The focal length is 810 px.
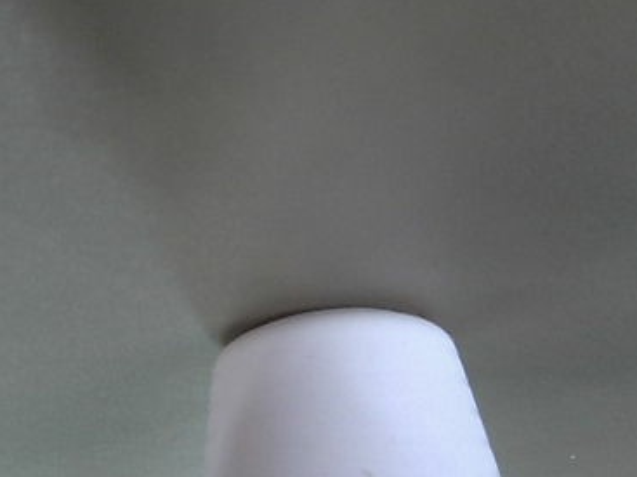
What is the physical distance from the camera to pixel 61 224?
119mm

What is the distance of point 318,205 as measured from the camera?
0.406 feet

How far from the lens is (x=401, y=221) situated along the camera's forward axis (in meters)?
0.133

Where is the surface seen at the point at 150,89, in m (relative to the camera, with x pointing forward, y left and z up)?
(0.092, 0.019, 0.017)

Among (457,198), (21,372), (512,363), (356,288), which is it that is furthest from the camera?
(512,363)

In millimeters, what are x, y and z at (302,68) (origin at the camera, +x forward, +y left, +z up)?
(92, 2, 19)

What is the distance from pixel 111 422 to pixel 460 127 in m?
0.166

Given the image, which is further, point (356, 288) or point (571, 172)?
point (356, 288)

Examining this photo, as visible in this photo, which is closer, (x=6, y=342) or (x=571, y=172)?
(x=571, y=172)

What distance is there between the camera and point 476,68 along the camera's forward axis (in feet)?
0.317

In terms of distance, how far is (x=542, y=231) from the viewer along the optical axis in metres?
0.143

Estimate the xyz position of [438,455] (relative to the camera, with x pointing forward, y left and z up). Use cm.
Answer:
(14.0, -2.0, -3.6)

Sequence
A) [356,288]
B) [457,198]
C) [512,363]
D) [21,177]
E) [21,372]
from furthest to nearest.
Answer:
1. [512,363]
2. [21,372]
3. [356,288]
4. [457,198]
5. [21,177]

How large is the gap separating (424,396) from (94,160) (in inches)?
2.99

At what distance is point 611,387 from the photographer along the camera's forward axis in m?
0.264

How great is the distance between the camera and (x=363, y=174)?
0.383 ft

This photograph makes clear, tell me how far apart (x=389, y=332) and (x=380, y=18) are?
0.274 feet

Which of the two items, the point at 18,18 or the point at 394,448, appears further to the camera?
the point at 394,448

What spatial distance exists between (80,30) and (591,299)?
0.438ft

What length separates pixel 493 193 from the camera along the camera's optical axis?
0.417 ft

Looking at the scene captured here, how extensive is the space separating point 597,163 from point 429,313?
63 mm

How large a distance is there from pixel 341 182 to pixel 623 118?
0.128 ft

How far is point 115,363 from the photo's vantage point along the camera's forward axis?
18.6cm
